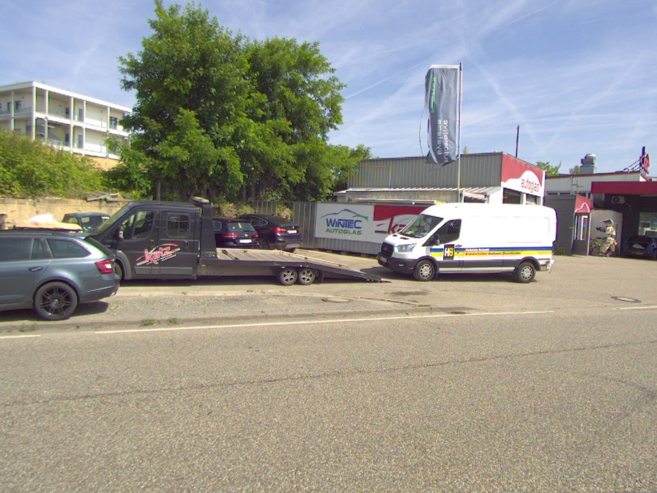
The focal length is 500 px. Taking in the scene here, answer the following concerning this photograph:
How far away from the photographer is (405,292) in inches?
527

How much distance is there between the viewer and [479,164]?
25081 millimetres

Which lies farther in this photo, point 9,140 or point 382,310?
point 9,140

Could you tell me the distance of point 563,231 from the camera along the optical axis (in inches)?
1193

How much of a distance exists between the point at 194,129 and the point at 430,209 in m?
10.4

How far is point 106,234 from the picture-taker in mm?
11958

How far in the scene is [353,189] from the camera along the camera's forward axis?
24.0 meters

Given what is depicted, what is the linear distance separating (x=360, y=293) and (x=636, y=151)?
116 feet

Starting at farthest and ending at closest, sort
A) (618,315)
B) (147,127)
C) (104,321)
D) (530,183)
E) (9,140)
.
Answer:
(530,183) > (147,127) > (9,140) > (618,315) > (104,321)

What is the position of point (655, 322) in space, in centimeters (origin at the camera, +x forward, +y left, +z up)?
(1067, -666, -148)

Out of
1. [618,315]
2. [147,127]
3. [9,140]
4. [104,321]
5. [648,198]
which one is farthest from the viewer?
[648,198]

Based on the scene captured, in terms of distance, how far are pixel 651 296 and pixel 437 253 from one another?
6.44m

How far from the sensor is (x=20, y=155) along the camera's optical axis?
16.8 m

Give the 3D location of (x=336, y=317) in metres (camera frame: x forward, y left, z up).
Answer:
(9.84, -0.15, -1.33)

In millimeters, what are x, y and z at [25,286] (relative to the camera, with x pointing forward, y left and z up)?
(8171, 5143, -643)

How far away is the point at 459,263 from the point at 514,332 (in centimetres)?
786

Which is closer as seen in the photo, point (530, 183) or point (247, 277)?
point (247, 277)

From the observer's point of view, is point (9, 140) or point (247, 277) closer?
point (247, 277)

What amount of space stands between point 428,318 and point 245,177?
17.0 meters

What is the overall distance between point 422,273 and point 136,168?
12.5m

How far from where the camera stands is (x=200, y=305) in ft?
32.6

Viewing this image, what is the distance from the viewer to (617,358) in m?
6.96

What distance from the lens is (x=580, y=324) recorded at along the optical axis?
9892 mm
